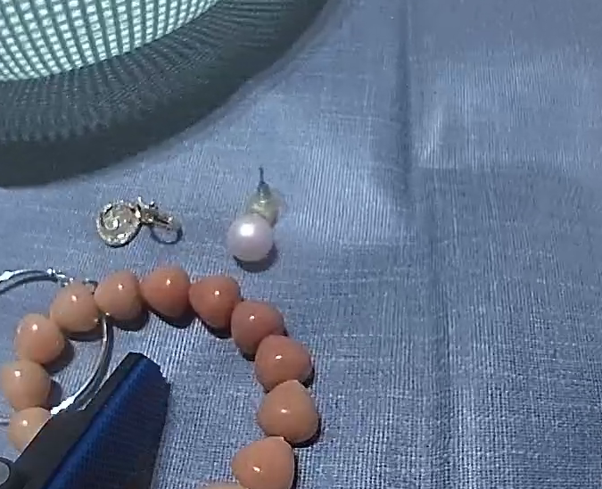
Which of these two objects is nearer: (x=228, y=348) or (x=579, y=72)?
(x=228, y=348)

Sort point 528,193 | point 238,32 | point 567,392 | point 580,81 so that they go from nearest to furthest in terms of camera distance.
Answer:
1. point 567,392
2. point 528,193
3. point 580,81
4. point 238,32

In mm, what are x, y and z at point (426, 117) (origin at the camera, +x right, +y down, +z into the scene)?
(35, -36, 150)

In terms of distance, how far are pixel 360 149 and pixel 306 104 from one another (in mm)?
23

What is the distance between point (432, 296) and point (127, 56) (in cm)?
12.7

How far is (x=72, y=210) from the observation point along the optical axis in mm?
139

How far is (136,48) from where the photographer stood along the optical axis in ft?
0.56

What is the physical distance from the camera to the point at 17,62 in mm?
156

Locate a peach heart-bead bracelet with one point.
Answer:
(283, 363)

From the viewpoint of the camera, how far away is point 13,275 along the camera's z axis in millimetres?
127

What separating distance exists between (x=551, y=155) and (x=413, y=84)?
4.7 cm

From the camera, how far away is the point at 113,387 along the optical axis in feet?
0.30

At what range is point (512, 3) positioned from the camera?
0.589 ft

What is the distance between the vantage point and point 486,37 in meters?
0.17

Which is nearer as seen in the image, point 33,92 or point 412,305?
point 412,305

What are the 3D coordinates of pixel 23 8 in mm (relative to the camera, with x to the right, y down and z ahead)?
(-82, -65, 133)

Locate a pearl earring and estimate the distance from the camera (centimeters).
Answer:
(251,234), 12.5 centimeters

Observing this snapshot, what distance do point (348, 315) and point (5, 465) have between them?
0.07m

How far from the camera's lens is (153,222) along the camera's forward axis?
0.442ft
